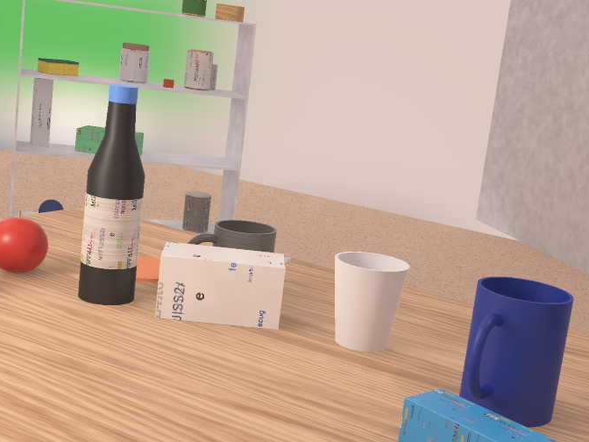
- How far is the bottle at (x=113, y=207) from where the picture was taken? Roughly is fine.
- 0.99 m
- I'd like the distance from the camera to the mug at (x=516, y=348). Roughly is fine.
- 0.80 m
- depth from camera for the cup at (x=366, y=298)
Roughly is fine.
- 0.94 m
- Kindly provide the distance between the mug at (x=516, y=348) and the cup at (x=366, y=298). Roughly is fine.
- 0.19 m
- How much distance separates the camera from the box at (x=220, y=286)? Roughly is fine.
- 0.98 m
- Would the point at (x=194, y=224) be farther from the viewpoint than the point at (x=228, y=304)?
- yes
- Estimate depth: the point at (x=237, y=321). Roughly is fine.
- 0.99 m
- distance the bottle at (x=113, y=207) and the box at (x=220, y=286)
Roughly is fine.
- 0.14 m
